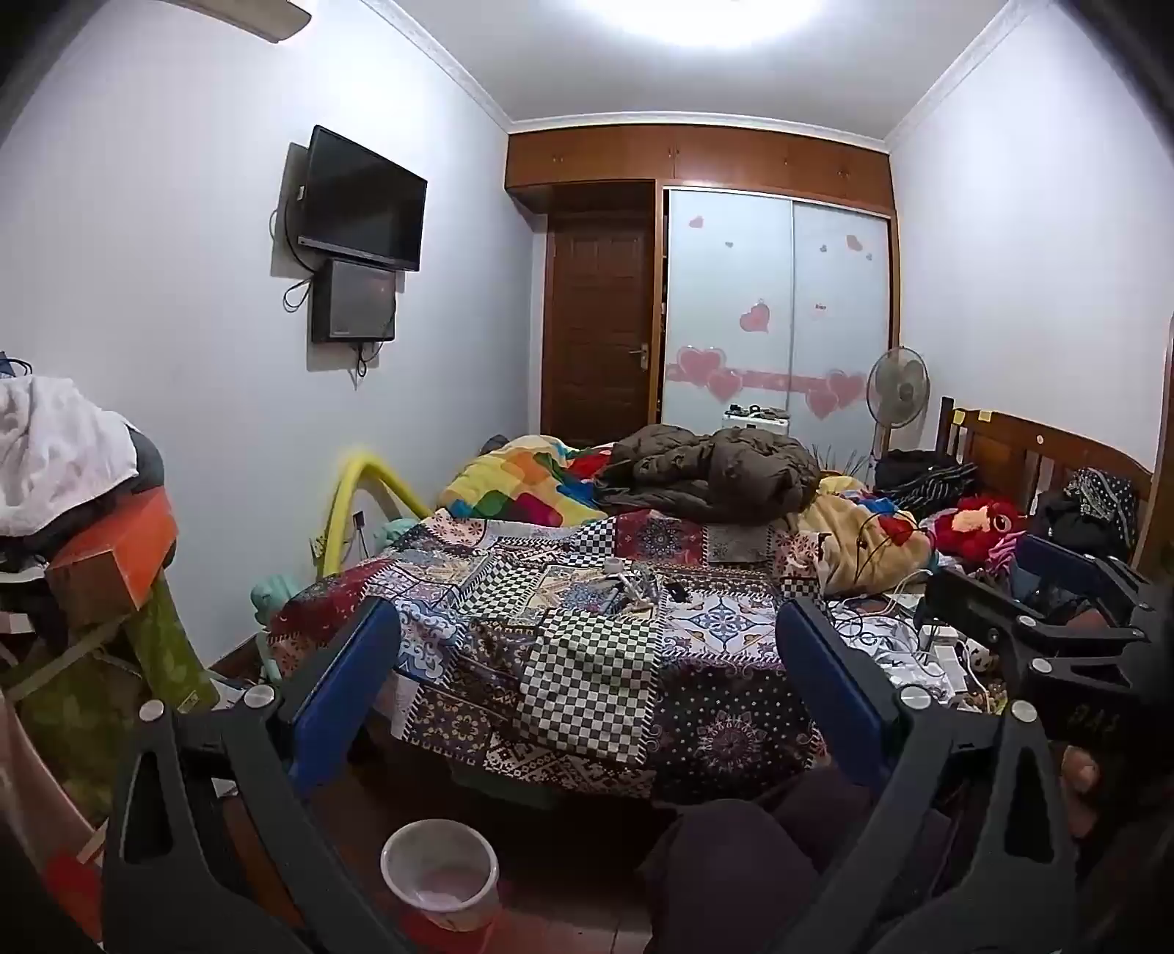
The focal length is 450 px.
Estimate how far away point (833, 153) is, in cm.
200.2
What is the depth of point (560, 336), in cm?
330.3
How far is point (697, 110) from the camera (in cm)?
205.9
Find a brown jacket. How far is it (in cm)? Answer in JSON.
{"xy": [735, 475], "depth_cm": 94.4}
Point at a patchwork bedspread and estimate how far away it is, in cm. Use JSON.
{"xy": [540, 667], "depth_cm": 62.6}
